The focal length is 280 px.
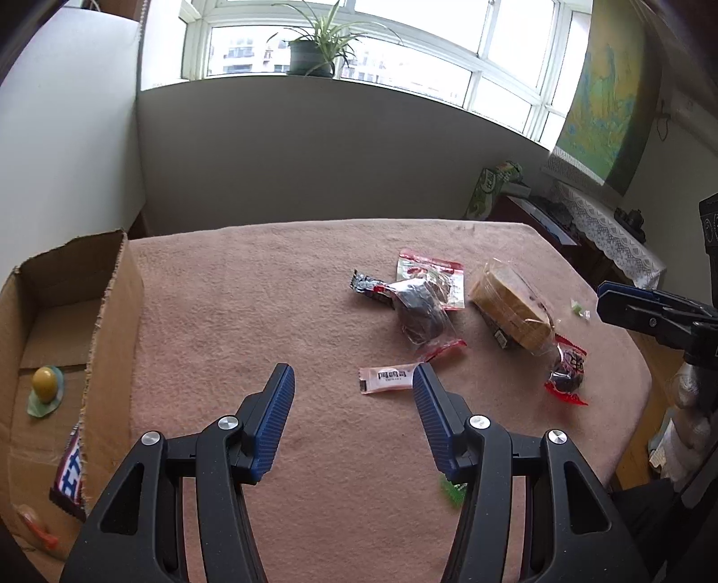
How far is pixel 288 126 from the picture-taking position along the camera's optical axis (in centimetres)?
59.6

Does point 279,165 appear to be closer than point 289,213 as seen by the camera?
Yes

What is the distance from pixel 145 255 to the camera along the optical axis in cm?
23.9

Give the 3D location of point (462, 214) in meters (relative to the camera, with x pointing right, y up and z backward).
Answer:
(0.434, 0.334, -1.011)

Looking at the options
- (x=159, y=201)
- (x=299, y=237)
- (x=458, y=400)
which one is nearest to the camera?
(x=458, y=400)

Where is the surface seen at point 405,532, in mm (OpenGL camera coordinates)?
(30, -135, -115)

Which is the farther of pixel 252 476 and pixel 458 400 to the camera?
pixel 458 400

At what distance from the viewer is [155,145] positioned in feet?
1.602

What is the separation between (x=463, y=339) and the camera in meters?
0.237

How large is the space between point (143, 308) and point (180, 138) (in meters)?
0.573

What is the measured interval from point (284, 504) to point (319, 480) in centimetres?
2.6

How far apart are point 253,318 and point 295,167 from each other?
0.609 m

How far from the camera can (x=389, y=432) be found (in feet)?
0.535

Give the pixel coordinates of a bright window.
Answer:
(426,45)

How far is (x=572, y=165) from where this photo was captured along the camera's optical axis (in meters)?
0.950

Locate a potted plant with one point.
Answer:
(314, 50)

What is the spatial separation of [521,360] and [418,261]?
0.519 ft

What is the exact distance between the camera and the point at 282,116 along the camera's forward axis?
1.879 ft

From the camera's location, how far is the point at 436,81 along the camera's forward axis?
1.238 m
